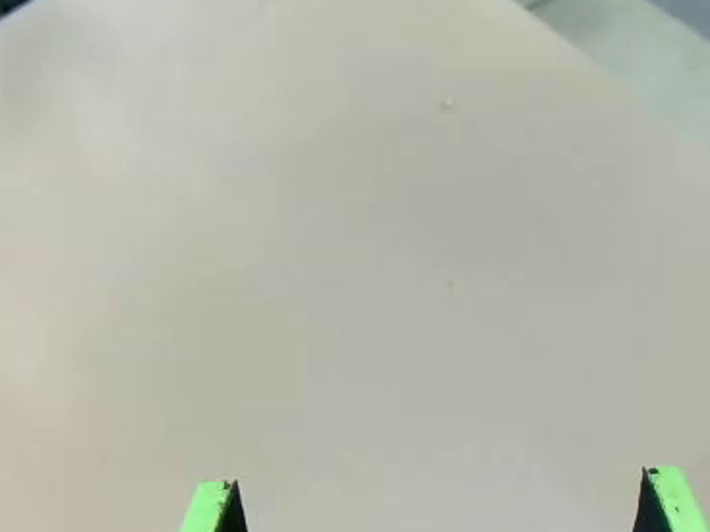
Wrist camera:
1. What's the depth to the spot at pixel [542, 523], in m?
Maybe 0.33 meters.
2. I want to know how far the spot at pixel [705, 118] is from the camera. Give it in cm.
It's 164 centimeters away.
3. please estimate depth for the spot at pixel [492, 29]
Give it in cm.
The spot at pixel [492, 29] sits about 58 centimeters away.
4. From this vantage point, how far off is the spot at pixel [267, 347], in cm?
Close to 43 centimeters.
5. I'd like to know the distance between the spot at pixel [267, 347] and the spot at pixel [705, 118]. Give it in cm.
Estimated: 160 centimeters.
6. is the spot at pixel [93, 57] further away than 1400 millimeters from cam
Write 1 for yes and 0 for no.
0
